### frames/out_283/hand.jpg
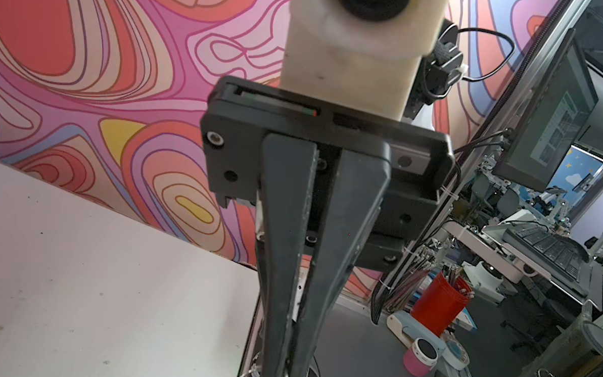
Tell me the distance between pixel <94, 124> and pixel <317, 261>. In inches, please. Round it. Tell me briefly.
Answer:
Somewhere around 32 inches.
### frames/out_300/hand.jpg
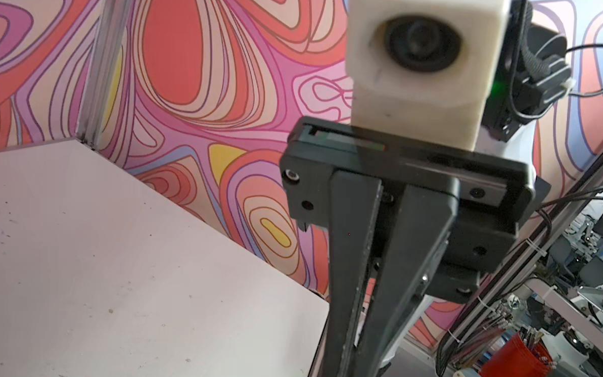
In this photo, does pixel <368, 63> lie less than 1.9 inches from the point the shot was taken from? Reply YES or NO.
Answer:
NO
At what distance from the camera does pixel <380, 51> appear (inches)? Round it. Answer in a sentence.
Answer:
It's roughly 3 inches from the lens.
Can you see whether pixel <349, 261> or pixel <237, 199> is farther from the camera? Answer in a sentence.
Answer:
Pixel <237, 199> is the more distant one.
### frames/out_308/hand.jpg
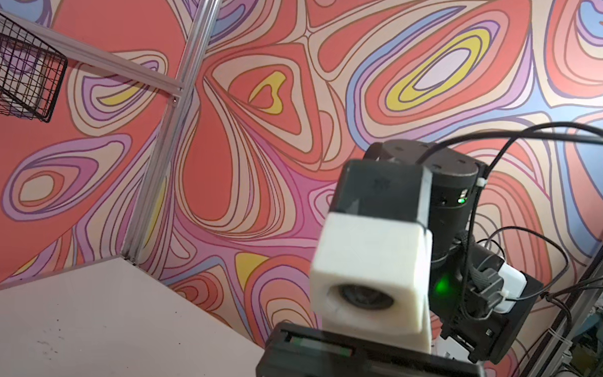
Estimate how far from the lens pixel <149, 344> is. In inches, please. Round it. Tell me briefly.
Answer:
28 inches, roughly.
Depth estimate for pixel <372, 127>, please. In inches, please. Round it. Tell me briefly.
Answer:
Roughly 30 inches.
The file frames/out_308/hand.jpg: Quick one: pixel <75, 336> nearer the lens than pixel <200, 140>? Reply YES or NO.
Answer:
YES
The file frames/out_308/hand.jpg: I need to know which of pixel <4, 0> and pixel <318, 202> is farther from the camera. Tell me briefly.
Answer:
Pixel <318, 202>, I'd say.
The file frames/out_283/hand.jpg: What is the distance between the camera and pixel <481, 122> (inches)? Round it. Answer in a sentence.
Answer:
It's 28 inches away.
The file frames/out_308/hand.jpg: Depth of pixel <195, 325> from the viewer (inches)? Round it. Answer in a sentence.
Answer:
I'd estimate 32 inches.
